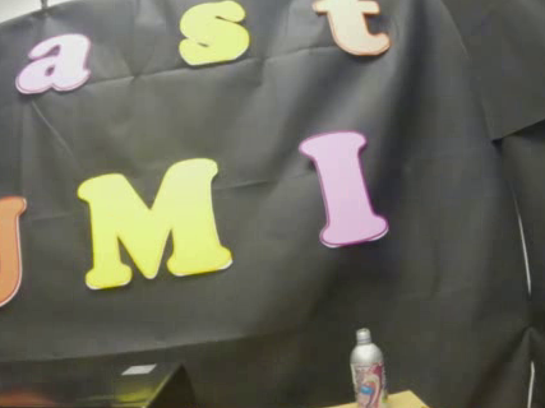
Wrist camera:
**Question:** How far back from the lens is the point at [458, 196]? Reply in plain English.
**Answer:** The camera sees the point at [458, 196] at a depth of 0.95 metres.

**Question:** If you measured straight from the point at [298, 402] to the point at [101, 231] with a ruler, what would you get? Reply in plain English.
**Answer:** The point at [101, 231] lies at a distance from the point at [298, 402] of about 0.65 metres.

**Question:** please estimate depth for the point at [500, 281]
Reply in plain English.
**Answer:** The point at [500, 281] has a depth from the camera of 0.90 metres.

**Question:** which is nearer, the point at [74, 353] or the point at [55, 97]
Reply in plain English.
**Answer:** Of the point at [74, 353] and the point at [55, 97], the camera is closer to the point at [74, 353].

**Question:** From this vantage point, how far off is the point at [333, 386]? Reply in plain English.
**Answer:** The camera's distance to the point at [333, 386] comes out to 0.86 metres.

